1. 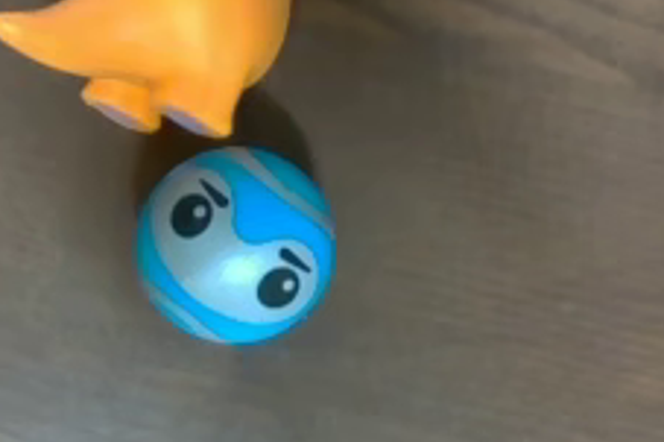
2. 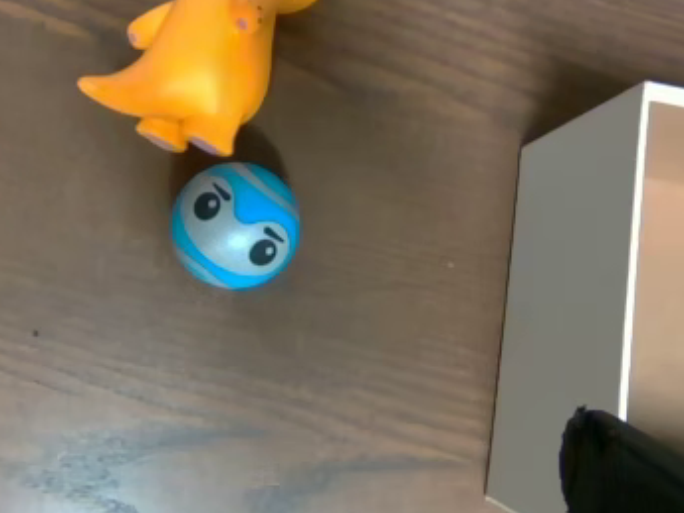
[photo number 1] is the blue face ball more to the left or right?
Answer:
left
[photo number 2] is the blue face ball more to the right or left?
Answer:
left
